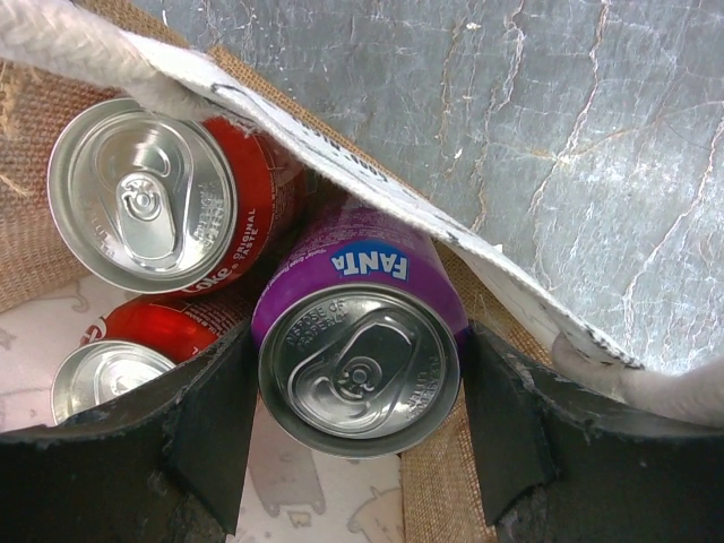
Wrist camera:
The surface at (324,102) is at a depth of 22.1 centimetres.
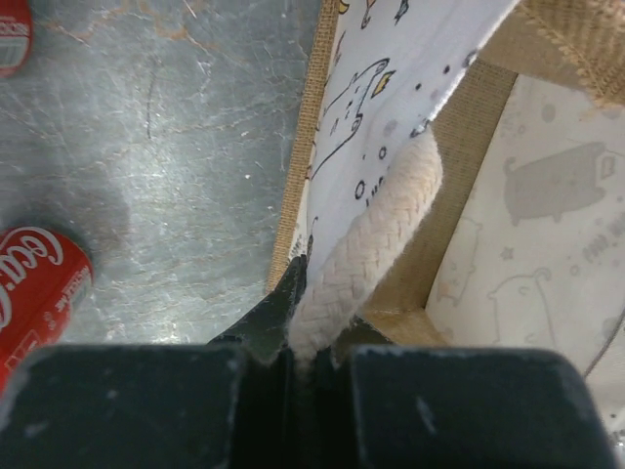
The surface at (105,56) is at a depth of 20.3 centimetres.
